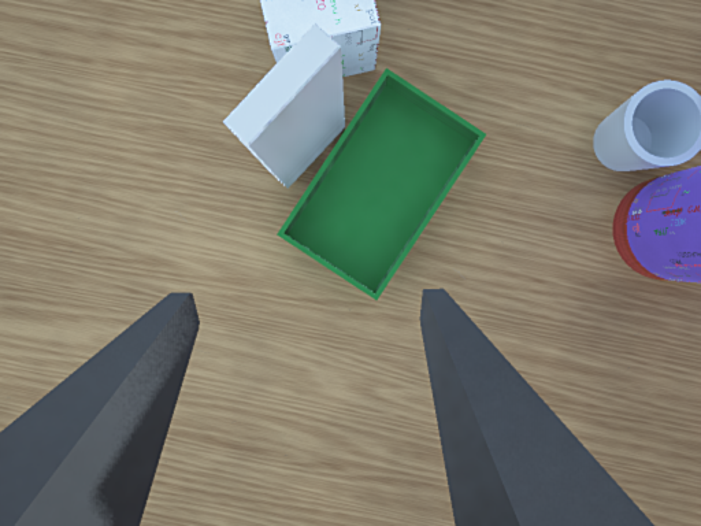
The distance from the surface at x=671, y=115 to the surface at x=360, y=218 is 8 inches.
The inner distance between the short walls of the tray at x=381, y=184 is 5 inches.
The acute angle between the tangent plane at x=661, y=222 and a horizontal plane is 90 degrees.
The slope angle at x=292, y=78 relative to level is 0 degrees.
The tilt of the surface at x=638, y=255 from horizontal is 89 degrees.
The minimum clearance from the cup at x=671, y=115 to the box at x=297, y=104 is 6 inches.
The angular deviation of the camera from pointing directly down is 1 degree.
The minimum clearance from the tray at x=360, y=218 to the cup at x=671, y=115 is 3 inches.
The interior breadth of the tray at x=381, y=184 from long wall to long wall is 3 inches.
